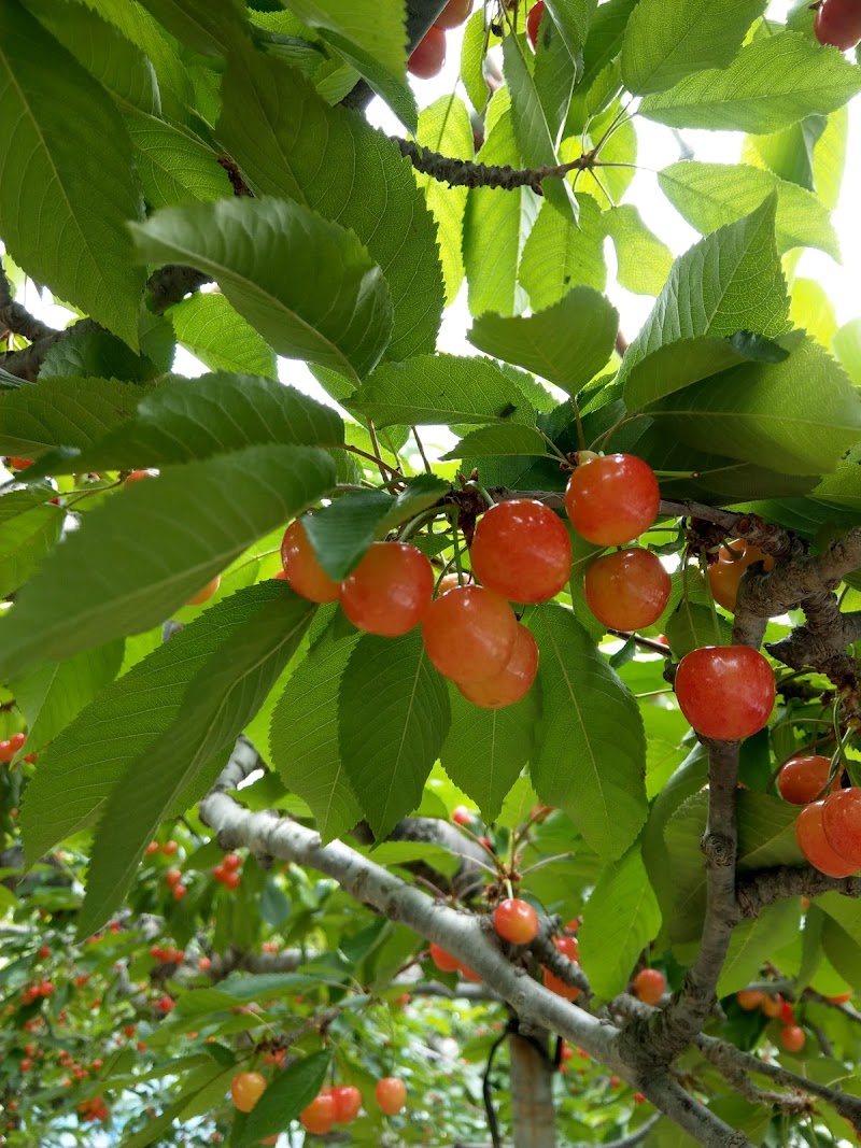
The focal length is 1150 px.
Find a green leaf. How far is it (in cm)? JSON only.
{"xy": [192, 742], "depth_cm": 24.9}
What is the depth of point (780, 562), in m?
0.307
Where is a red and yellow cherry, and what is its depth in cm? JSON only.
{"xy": [521, 551], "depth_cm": 25.7}
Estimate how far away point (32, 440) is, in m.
0.287
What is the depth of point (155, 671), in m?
0.297
